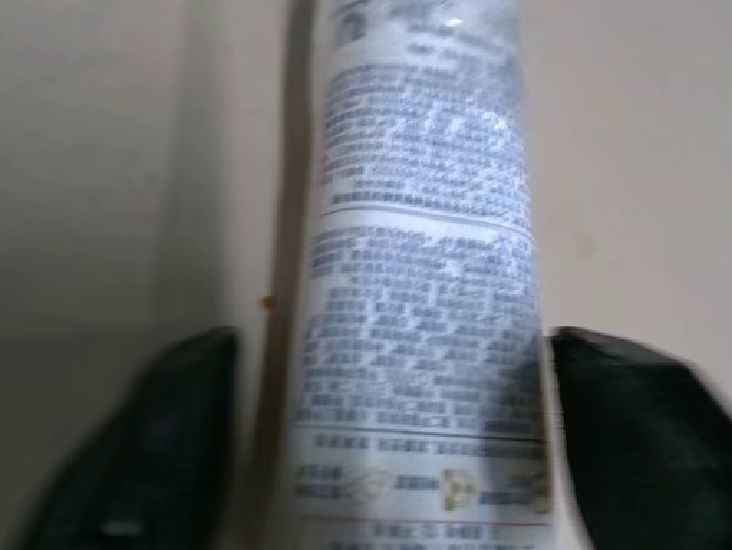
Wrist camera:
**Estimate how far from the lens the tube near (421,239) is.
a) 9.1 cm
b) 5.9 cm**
a)

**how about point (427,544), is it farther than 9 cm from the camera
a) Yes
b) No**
b)

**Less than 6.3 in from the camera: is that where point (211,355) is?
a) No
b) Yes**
b)

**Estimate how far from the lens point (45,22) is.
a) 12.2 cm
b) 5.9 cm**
a)

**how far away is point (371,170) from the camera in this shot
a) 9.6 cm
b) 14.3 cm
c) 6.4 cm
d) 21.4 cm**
a)

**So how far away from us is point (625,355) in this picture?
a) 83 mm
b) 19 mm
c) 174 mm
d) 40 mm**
a)

